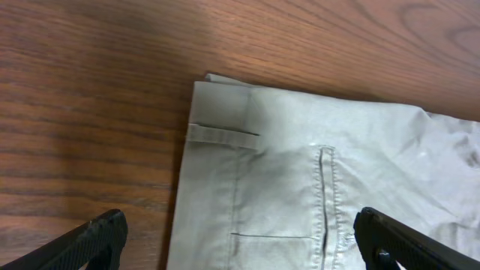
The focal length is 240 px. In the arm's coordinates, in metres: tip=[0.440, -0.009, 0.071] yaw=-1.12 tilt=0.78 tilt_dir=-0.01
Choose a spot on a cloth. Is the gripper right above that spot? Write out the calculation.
Cloth: pixel (298, 157)
Spot straight below the gripper: (195, 209)
Error right in the picture ≈ 0.077 m
Error up in the picture ≈ 0.038 m
Picture right, in the arm's axes = (cos(yaw), sin(yaw)) = (cos(-1.12), sin(-1.12)) = (0.436, -0.900)
Picture up, in the arm's axes = (-sin(yaw), cos(yaw)) = (0.900, 0.436)
Move = error right × picture right + error up × picture up = 0.077 × (0.436, -0.900) + 0.038 × (0.900, 0.436) = (0.068, -0.053) m
Target = tip + move = (0.440, -0.009) + (0.068, -0.053) = (0.508, -0.062) m
Length of the move = √(0.068² + (-0.053)²) = 0.086 m
Lined up (within 0.02 m)? 0.086 ≥ 0.02, so no
